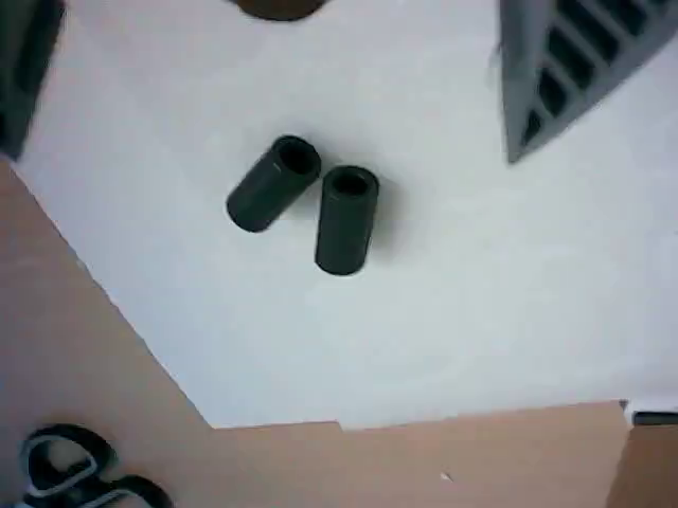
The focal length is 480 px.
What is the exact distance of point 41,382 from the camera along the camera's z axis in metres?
0.212

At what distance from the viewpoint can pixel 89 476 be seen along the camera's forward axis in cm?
20.7

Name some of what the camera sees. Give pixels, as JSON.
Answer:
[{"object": "loose sleeves", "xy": [345, 224]}]

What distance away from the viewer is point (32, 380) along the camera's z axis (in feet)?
0.692

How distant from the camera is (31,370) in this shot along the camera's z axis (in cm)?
21.1
